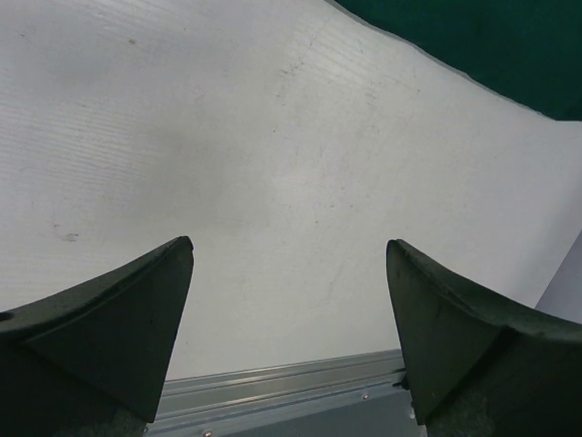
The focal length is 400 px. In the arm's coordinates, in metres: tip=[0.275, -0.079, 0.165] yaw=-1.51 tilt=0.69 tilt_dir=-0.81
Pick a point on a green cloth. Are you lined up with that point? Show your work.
Green cloth: at (530, 24)
Going straight down, the gripper lands at: (180, 139)
Error right in the image ~ 0.287 m
Error up in the image ~ 0.067 m
Image right, in the arm's axes = (cos(yaw), sin(yaw)) = (cos(-1.51), sin(-1.51)) = (0.061, -0.998)
Image up, in the arm's axes = (-sin(yaw), cos(yaw)) = (0.998, 0.061)
Move = error right * image right + error up * image up = 0.287 * (0.061, -0.998) + 0.067 * (0.998, 0.061) = (0.084, -0.282) m
New position = tip + move = (0.275, -0.079) + (0.084, -0.282) = (0.359, -0.361) m
Length of the move = sqrt(0.084**2 + (-0.282)**2) = 0.294 m
Lined up (within 0.02 m)? 0.294 >= 0.02, so no
